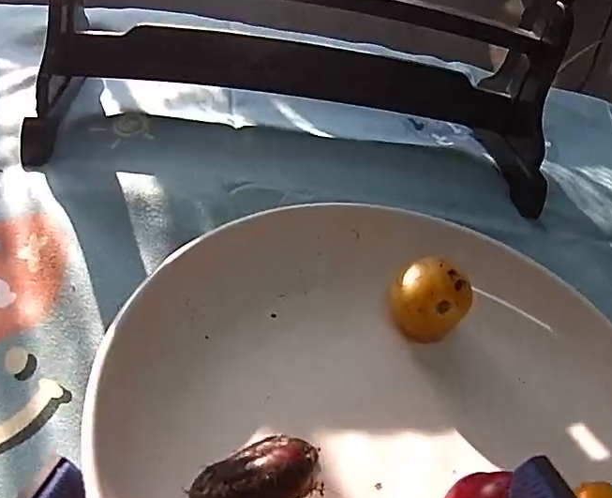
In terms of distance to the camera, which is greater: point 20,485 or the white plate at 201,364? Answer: The white plate at 201,364.
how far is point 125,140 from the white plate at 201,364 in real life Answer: 18.0 cm.
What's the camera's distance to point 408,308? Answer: 25.7 cm.
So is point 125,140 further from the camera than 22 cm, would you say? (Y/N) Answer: Y.
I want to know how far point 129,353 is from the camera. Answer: 20.0 cm.
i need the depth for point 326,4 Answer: 35.9 cm.
